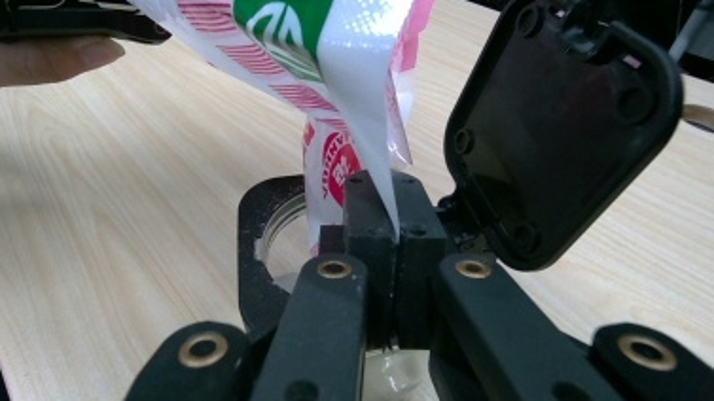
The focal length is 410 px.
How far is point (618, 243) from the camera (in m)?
0.259
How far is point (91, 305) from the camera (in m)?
0.216
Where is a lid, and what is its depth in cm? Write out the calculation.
Position in the image: (565, 118)
Edge pixels: (487, 239), (617, 23)
Size in the image = √((617 - 487)² + (239 - 23)²) = 252 px
True size ≈ 7.5 cm
Distance = focal length × true size / size in the image = 410 × 7.5 / 252 = 12.2 cm
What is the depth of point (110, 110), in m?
0.350
